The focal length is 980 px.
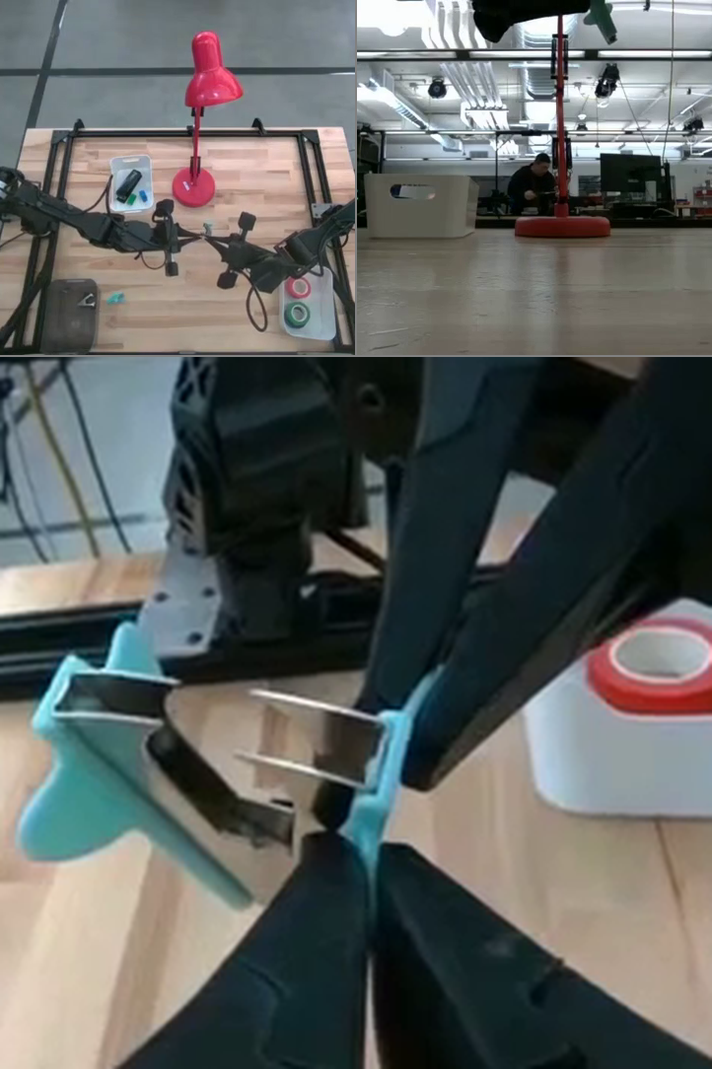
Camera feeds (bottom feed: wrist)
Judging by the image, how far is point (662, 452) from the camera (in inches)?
4.86

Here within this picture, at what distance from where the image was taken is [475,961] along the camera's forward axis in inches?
3.03

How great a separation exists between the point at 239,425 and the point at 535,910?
260 millimetres

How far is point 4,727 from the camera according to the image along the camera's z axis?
55.2 centimetres

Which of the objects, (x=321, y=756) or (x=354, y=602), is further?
(x=354, y=602)

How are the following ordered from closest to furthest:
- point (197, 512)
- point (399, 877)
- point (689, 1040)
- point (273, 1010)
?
point (273, 1010) → point (399, 877) → point (689, 1040) → point (197, 512)

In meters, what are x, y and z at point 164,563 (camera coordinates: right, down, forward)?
(-0.137, -0.106, 0.686)

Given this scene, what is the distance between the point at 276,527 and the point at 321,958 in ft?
1.527

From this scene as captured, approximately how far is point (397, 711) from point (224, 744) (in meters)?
0.407

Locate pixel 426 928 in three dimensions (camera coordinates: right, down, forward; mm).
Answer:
(6, 18, 83)

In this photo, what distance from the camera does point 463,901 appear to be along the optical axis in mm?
90

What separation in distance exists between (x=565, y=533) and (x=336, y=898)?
0.187 feet

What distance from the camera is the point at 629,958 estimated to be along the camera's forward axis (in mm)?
377

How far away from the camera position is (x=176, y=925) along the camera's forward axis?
413 millimetres

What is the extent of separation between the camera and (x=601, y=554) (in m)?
0.120

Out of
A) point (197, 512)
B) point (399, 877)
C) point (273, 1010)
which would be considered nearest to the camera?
point (273, 1010)

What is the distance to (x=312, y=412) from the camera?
1.567 ft

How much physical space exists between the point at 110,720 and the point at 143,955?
0.311 meters

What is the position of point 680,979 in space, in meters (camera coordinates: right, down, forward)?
(0.118, 0.098, 0.367)

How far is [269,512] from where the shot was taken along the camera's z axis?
509 mm

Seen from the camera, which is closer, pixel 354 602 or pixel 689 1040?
pixel 689 1040

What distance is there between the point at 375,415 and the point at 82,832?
87 mm

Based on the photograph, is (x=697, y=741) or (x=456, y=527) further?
(x=697, y=741)
